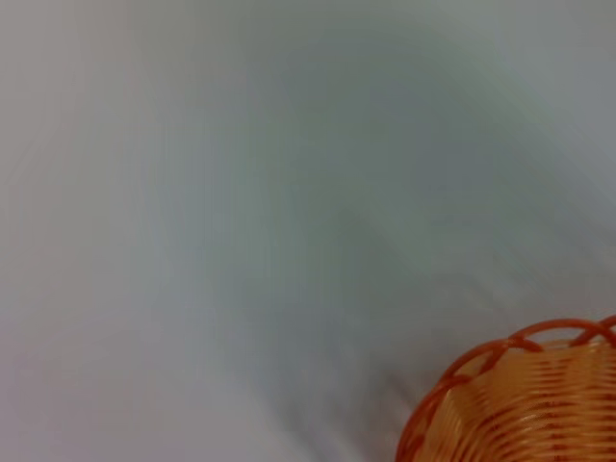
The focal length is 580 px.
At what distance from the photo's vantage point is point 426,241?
0.264m

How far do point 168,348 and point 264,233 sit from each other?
0.066 metres

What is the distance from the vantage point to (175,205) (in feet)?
0.894

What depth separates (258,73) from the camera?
0.287m

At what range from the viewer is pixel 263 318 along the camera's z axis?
0.850 feet

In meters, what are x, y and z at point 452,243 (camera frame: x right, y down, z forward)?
(0.068, 0.005, 0.264)

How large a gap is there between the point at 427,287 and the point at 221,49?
15.2 centimetres

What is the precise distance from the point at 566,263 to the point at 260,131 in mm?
153

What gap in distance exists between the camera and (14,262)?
27.5 cm

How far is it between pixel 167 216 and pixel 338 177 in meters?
0.081

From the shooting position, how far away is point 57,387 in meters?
0.260

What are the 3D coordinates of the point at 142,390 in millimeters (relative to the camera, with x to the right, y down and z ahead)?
(-67, 66, 250)

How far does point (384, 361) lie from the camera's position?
0.828ft

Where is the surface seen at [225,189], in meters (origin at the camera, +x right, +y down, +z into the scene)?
(-0.036, -0.021, 0.275)

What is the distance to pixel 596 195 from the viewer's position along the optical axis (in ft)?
0.905

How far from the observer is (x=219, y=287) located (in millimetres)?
263

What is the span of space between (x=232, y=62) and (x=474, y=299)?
0.526ft

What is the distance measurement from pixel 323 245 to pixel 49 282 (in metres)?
0.127
